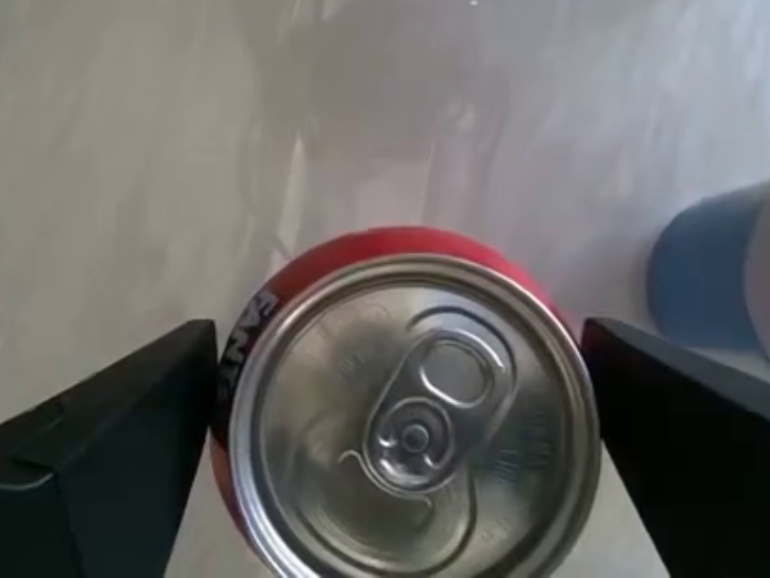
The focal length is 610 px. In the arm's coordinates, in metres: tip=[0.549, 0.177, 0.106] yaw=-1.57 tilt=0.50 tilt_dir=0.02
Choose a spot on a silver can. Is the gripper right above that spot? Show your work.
Silver can: at (416, 418)
Where the gripper would land: (406, 343)
Gap right in the picture ≈ -0.001 m
Gap up in the picture ≈ -0.010 m
Picture right, in the arm's axes = (cos(yaw), sin(yaw)) = (cos(-1.57), sin(-1.57)) = (0.001, -1.000)
Picture up, in the arm's axes = (-sin(yaw), cos(yaw)) = (1.000, 0.001)
Move = gap right · picture right + gap up · picture up = -0.001 · (0.001, -1.000) + (-0.010) · (1.000, 0.001) = (-0.010, 0.001) m
Goal = tip + move = (0.549, 0.177) + (-0.010, 0.001) = (0.539, 0.178) m
Distance to move = √((-0.010)² + 0.001²) = 0.010 m
Lined up (within 0.02 m)? 0.010 < 0.02, so yes
